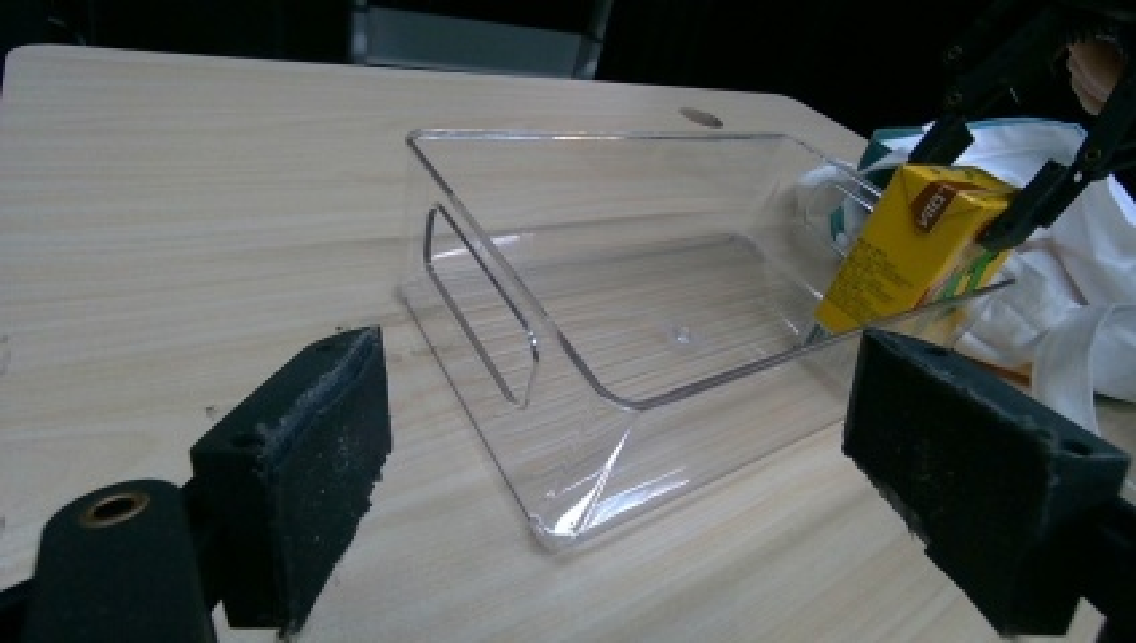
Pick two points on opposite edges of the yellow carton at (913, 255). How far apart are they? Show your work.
Real span ≈ 5.7 cm
Edge pixels: (866, 228), (970, 288)
Span in pixels = √((970 − 866)² + (288 − 228)²) = 120 px
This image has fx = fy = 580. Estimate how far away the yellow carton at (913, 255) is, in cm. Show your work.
Distance from the camera = focal length × real span / span in pixels = 580 × 5.7 / 120 = 27.6 cm
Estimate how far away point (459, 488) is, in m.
0.21
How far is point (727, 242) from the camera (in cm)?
40.9
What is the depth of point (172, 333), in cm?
23.2
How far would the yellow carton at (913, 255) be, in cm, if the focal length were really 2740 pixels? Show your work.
Distance from the camera = focal length × real span / span in pixels = 2740 × 5.7 / 120 = 130.2 cm
